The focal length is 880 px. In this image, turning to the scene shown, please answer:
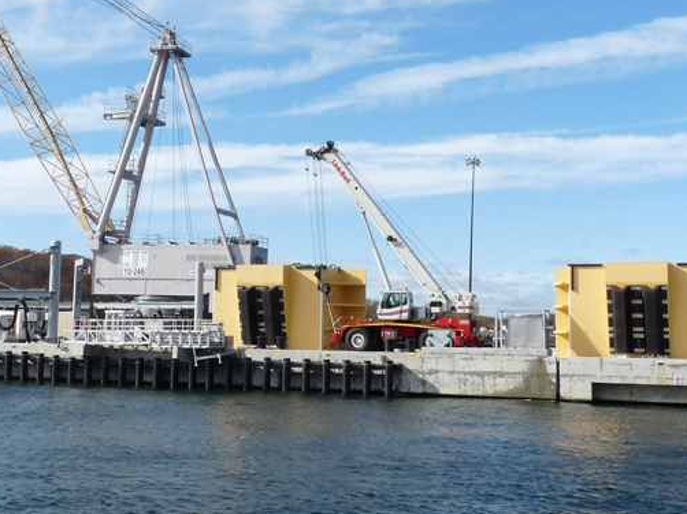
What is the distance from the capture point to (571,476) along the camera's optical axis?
91.7ft

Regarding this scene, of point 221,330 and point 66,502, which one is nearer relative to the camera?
point 66,502

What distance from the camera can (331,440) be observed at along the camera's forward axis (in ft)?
113

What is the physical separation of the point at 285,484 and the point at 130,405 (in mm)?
22943

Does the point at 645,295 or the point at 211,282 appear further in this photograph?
the point at 211,282

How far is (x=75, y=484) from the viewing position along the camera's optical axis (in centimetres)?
2605

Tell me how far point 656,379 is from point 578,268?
738 cm

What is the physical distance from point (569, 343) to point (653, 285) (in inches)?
221

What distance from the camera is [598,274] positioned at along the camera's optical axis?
163ft

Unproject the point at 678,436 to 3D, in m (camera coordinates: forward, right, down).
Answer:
(36.53, 13.60, 7.32)

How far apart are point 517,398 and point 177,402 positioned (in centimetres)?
1879

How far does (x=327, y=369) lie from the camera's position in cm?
5213

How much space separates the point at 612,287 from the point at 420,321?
1261cm

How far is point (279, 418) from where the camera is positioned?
1614 inches

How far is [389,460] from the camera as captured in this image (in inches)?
1196

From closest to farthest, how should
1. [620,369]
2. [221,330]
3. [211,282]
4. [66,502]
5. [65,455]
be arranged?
[66,502] → [65,455] → [620,369] → [221,330] → [211,282]

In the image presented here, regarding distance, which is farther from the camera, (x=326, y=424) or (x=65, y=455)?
(x=326, y=424)

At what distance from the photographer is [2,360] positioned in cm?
6237

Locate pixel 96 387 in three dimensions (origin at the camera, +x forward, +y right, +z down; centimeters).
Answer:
(5684, -1606, 849)

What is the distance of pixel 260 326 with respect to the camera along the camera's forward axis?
5918 cm

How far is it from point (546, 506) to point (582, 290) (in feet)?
90.8

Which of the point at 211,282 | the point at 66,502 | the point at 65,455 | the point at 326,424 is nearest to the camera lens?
the point at 66,502

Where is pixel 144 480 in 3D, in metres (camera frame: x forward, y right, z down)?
(26.74, -6.06, 6.78)
